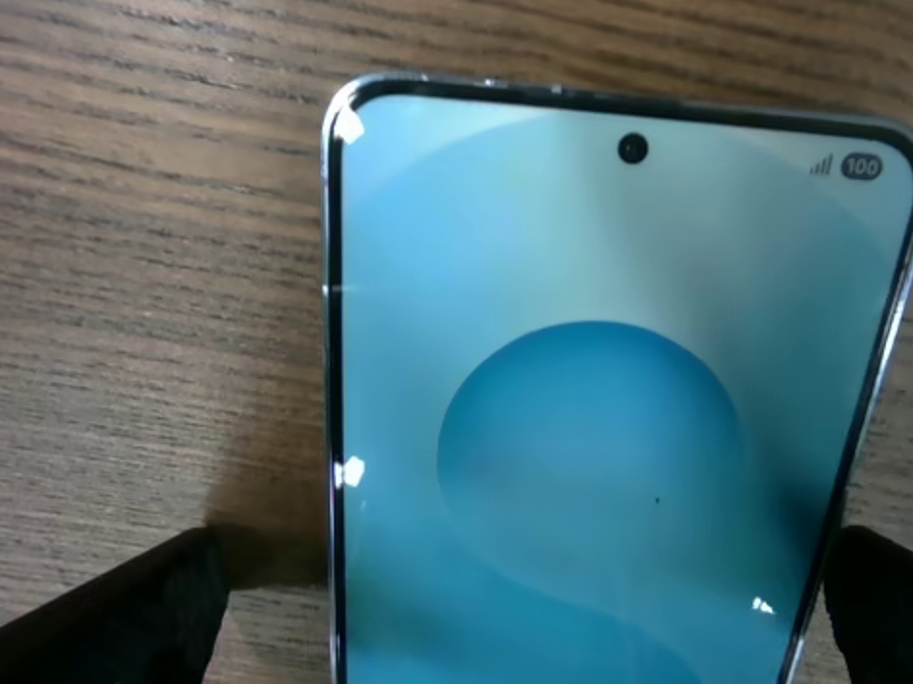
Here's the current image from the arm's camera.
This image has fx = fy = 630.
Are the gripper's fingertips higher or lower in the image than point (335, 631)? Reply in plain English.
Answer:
The gripper's fingertips are higher in the image.
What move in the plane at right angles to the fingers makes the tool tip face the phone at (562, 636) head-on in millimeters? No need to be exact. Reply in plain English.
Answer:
5 mm right and 10 mm down in the end effector's frame.
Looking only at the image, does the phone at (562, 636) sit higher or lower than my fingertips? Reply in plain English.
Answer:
The phone at (562, 636) is lower in the image.
